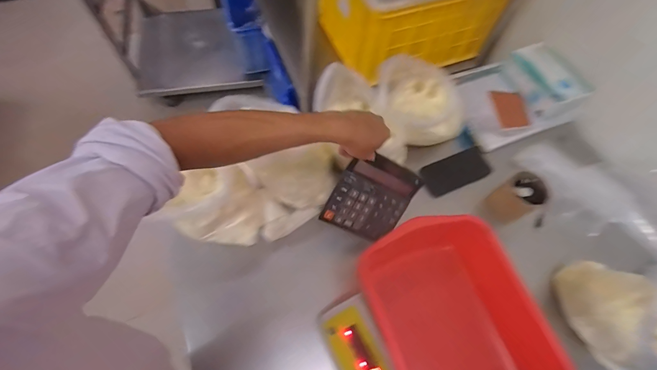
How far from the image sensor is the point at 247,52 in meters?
1.594

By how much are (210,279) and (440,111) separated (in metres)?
0.595

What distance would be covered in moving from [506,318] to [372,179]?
0.303m

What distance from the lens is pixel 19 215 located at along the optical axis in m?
0.217

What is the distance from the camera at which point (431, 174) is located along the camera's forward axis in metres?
0.760

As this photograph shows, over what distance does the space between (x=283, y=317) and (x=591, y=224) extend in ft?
2.319

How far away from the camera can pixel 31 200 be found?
23.1 centimetres

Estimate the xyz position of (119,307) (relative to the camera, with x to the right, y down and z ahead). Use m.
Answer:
(-0.359, 0.210, 0.538)

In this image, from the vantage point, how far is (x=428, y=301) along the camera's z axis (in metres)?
0.548

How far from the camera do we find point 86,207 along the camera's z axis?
248 mm

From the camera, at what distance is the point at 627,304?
523mm

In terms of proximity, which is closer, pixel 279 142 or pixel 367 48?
pixel 279 142

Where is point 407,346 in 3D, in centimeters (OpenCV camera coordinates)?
(13.3, 27.3, 53.0)

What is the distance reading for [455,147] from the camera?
2.593 ft

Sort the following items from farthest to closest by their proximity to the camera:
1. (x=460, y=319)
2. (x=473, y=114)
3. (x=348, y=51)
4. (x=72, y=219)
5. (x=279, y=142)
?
1. (x=348, y=51)
2. (x=473, y=114)
3. (x=460, y=319)
4. (x=279, y=142)
5. (x=72, y=219)

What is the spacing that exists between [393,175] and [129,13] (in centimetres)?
205.9

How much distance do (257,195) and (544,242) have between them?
65.5 cm

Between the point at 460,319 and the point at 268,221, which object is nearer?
the point at 460,319

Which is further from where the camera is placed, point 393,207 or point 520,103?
point 520,103

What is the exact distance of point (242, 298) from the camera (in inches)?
24.71

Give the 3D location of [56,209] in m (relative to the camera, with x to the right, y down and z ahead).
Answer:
(-0.200, 0.018, 0.231)

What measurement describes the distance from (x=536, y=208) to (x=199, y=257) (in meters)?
0.696

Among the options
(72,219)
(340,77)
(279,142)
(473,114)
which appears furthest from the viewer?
(473,114)
